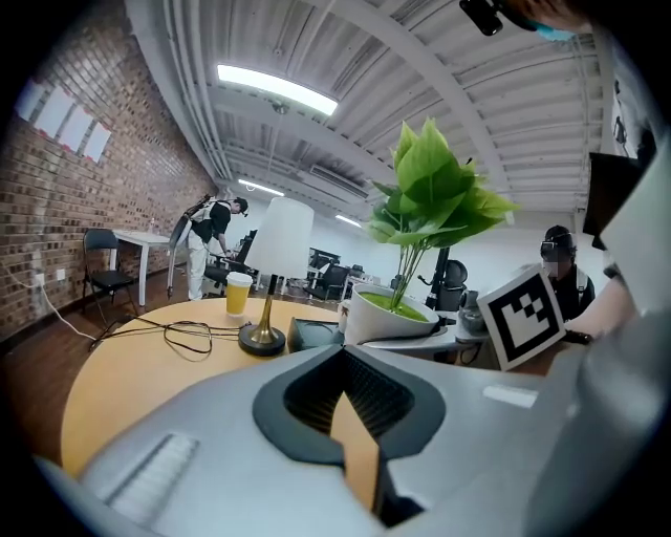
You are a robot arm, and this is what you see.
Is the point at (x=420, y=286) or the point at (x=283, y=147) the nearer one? The point at (x=283, y=147)
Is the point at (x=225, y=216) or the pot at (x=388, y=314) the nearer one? The pot at (x=388, y=314)
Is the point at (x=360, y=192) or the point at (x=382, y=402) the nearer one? The point at (x=382, y=402)
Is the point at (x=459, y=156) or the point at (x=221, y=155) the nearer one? The point at (x=459, y=156)
